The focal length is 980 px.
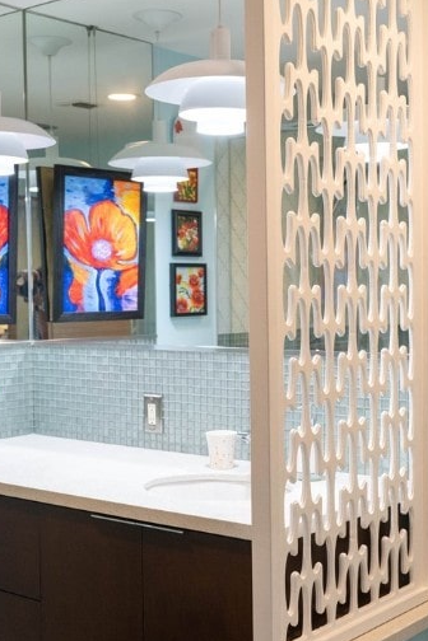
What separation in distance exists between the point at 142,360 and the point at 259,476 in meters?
1.43

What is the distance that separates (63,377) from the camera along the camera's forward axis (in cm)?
369

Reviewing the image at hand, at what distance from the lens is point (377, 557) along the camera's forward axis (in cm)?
239

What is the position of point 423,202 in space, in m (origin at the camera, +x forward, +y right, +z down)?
(2.55, 0.54, -0.30)

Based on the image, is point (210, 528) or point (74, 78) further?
point (74, 78)

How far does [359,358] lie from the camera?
234 cm

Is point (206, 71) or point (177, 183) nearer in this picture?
point (206, 71)

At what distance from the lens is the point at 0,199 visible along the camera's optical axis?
3298 mm

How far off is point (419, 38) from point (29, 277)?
59.8 inches

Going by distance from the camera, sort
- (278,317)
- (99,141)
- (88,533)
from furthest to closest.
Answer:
1. (99,141)
2. (88,533)
3. (278,317)

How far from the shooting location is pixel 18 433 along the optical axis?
3.75m

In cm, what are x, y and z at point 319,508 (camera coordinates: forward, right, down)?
(219, 23, 42)

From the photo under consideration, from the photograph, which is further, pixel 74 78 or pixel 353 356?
pixel 74 78

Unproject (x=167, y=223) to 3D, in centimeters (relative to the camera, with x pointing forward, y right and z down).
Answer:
(313, -15, -31)

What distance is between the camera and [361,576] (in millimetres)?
2424

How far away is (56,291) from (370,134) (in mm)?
1368

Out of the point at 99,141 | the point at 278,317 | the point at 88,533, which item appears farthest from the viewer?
the point at 99,141

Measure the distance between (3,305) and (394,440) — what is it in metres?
1.49

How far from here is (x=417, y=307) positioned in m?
2.54

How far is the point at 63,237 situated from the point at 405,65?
1350 millimetres

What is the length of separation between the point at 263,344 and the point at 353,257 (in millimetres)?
392

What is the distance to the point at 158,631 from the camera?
8.13 ft

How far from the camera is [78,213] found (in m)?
3.34
